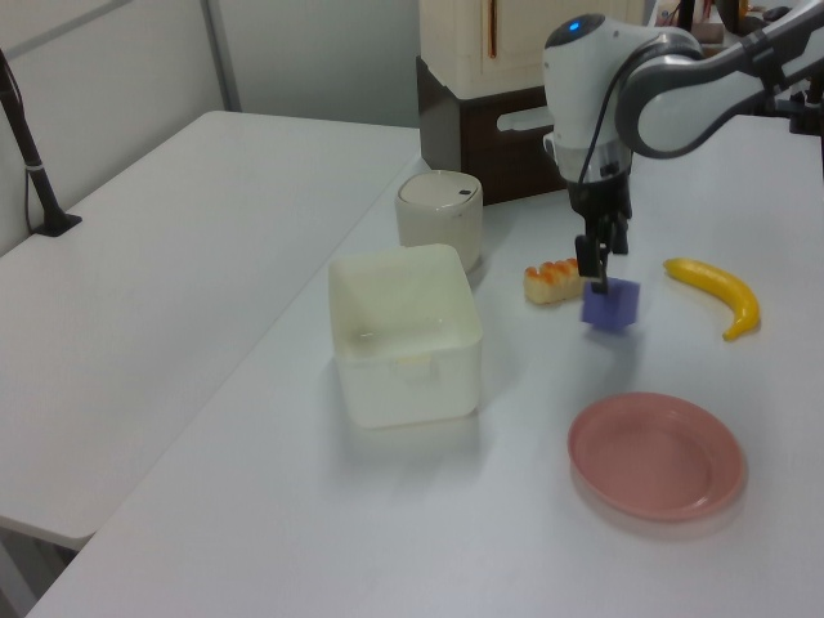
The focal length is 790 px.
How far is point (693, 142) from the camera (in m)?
0.813
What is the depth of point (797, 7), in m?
0.759
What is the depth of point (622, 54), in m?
0.873
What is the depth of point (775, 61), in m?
0.762
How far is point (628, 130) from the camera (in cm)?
82.4
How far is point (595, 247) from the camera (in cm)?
97.8
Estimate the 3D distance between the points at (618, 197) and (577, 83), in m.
0.167
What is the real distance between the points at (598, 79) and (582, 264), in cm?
23.7
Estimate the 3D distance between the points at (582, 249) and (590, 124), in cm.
16.1
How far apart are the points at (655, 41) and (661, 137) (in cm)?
12.6
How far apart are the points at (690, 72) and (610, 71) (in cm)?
11.3
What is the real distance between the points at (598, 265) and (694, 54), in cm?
27.5
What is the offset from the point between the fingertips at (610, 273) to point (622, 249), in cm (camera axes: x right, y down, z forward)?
2.0, -3.5, 1.6
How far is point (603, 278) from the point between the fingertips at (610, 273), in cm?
5.5
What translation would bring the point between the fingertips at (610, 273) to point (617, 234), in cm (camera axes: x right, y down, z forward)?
1.0, -5.4, 0.5
